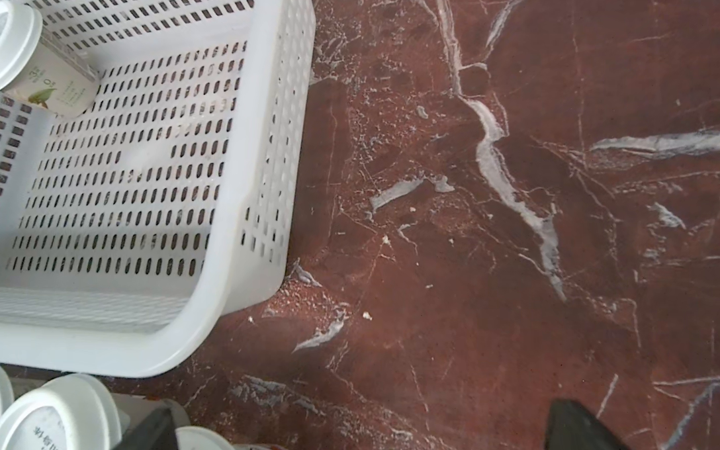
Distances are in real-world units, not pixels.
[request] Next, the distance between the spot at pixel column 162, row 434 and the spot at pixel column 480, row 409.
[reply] About 0.165m
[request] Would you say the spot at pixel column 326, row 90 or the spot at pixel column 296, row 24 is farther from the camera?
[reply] The spot at pixel column 326, row 90
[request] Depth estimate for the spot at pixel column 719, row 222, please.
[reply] About 0.202m
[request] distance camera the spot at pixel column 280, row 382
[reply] About 0.262m
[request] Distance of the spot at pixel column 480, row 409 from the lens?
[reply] About 0.222m
